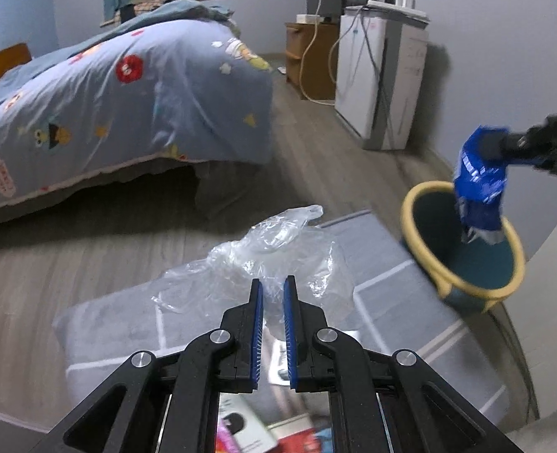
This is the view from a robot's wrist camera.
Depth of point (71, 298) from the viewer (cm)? around 52.4 centimetres
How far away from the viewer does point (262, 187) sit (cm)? around 83.7 centimetres
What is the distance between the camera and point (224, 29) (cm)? around 69.4 centimetres
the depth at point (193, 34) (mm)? around 477 millimetres
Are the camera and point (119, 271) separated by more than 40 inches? no
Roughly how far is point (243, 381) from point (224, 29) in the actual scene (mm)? around 985 millimetres
